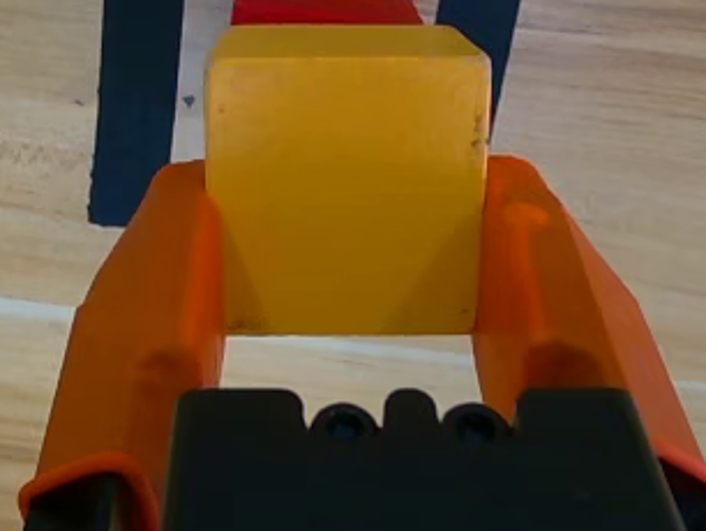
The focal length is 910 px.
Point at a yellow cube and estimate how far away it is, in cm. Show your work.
Pixel: (344, 132)
Edge pixels: (206, 180), (483, 180)
Apparent size = 483 - 206 = 277 px
Actual size ≈ 4.0 cm
Distance from the camera = focal length * actual size / apparent size = 910 * 4.0 / 277 = 13.1 cm
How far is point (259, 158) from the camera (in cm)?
13.0
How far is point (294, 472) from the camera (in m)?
0.074
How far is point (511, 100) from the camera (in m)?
0.231
